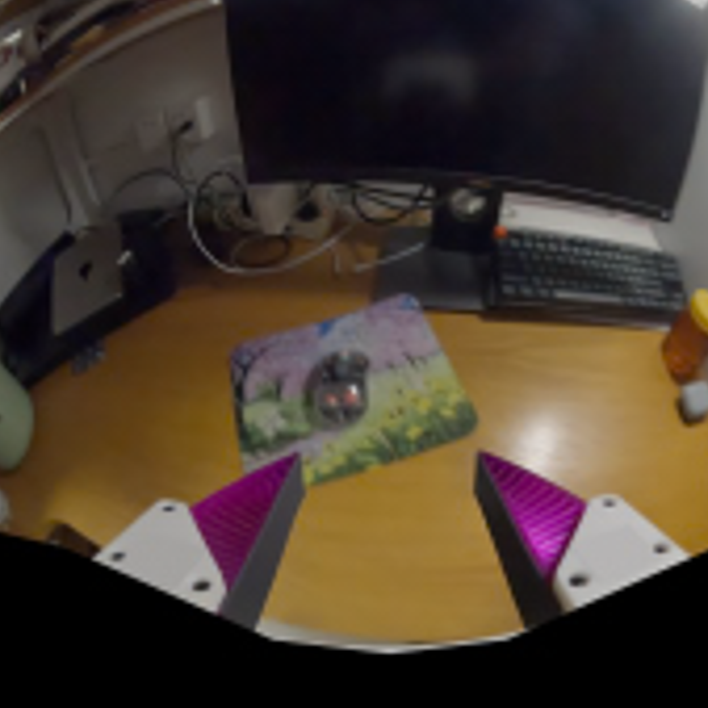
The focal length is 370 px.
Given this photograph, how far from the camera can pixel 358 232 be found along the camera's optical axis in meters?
0.62

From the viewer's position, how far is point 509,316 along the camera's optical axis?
476 mm

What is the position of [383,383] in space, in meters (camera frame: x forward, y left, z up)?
(0.434, -0.034, -0.035)

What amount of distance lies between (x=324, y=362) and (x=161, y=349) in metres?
0.27

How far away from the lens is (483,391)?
1.369ft

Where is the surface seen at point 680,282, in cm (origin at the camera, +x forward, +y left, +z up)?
(41.8, -54.3, 10.6)

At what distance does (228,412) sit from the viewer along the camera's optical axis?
1.403 ft

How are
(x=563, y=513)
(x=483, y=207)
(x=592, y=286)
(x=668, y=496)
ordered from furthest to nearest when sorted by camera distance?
(x=483, y=207)
(x=592, y=286)
(x=668, y=496)
(x=563, y=513)

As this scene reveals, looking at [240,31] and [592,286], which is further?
[592,286]

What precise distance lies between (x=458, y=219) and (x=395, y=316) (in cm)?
17.8

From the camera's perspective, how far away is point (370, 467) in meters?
0.38

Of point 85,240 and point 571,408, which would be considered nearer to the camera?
point 571,408

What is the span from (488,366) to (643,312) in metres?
0.28

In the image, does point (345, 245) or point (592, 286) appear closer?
point (592, 286)

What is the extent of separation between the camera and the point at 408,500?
0.35m

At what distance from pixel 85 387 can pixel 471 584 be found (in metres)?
0.58

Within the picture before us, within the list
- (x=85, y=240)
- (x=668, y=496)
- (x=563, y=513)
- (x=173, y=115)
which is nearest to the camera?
(x=563, y=513)

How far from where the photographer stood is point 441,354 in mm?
450

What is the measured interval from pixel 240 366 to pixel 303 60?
0.37 metres

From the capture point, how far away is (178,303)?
0.55m

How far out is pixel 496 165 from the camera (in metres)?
0.34

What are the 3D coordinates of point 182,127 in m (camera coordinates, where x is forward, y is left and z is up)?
(0.528, 0.334, 0.406)

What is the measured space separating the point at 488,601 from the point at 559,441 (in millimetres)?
199
